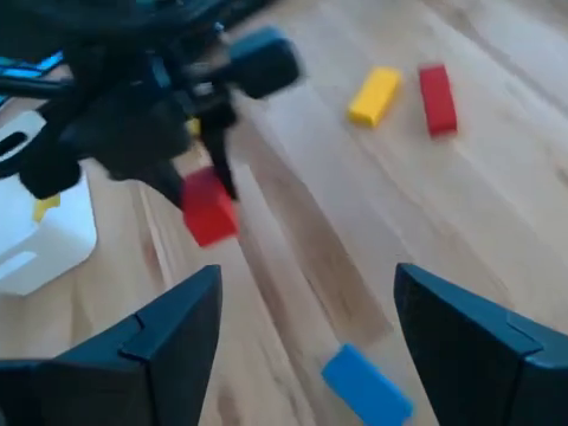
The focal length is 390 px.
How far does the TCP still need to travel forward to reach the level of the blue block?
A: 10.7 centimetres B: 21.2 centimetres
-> A
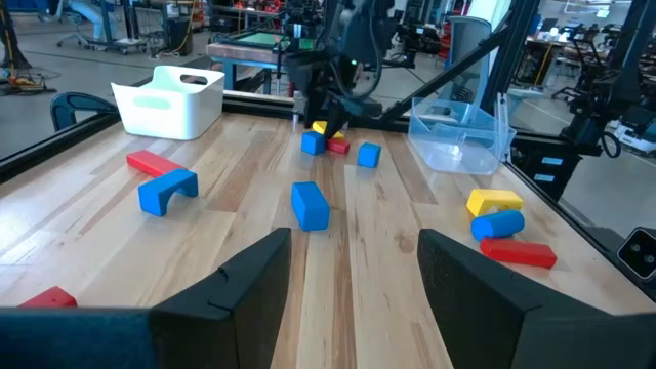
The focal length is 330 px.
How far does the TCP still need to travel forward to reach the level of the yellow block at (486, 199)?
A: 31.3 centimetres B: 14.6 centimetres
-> A
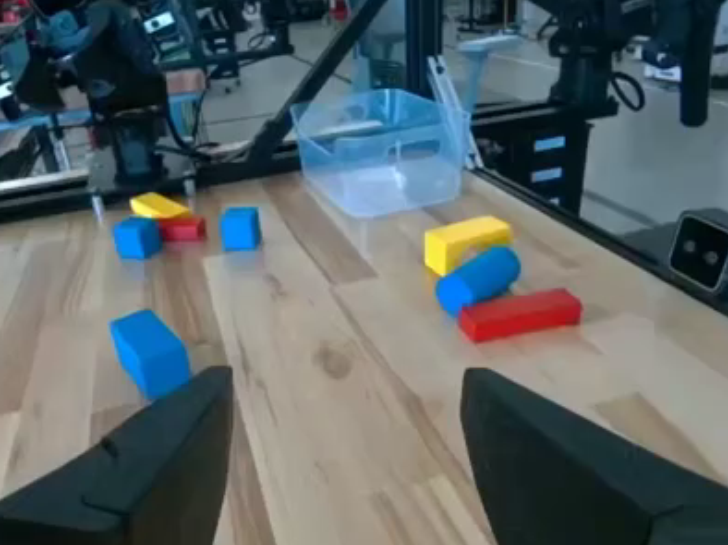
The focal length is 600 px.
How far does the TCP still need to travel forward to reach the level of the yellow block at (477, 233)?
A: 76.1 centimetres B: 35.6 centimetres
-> B
